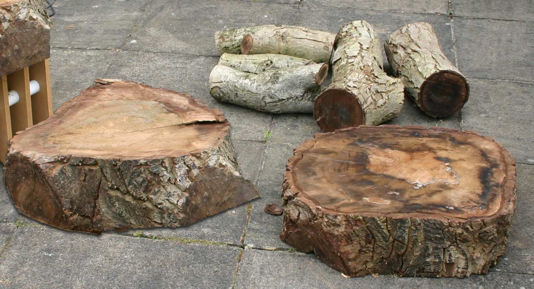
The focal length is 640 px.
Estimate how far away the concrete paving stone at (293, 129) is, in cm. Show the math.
Edges: (268, 130), (320, 130)
Actual size ≈ 37.5 cm
Size in the image = 320 - 268 = 52 px
Depth = focal length * actual size / size in the image = 640 * 37.5 / 52 = 461.5 cm
